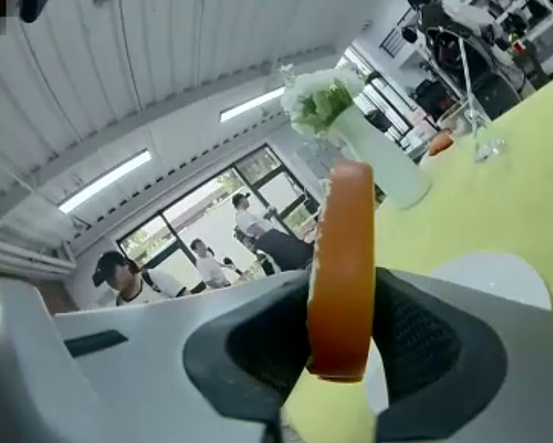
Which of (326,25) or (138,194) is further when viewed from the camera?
(138,194)

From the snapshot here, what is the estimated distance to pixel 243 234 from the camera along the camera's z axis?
3.207m

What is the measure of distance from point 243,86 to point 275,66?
0.585 meters

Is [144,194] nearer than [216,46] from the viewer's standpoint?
No

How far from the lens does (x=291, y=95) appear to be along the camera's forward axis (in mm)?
362

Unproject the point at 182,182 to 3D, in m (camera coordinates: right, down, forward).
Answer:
(-1.762, -0.654, 4.341)

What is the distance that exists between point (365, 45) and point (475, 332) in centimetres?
799.0

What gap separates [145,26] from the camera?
4.767 ft

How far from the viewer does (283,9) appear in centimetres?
200.0

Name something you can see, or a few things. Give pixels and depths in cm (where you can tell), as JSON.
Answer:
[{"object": "crust", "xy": [342, 269]}, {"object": "plate", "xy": [503, 275], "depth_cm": 12.4}]

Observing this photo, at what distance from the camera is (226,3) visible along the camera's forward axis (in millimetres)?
1614

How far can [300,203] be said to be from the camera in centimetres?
488.2

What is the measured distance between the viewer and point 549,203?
11.2 centimetres

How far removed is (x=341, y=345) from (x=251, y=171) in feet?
15.770

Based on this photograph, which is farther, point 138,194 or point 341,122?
point 138,194

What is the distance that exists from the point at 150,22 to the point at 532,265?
2448 millimetres

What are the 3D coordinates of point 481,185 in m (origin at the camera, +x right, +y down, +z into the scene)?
(0.272, -0.033, 0.228)

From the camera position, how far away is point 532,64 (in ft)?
2.768
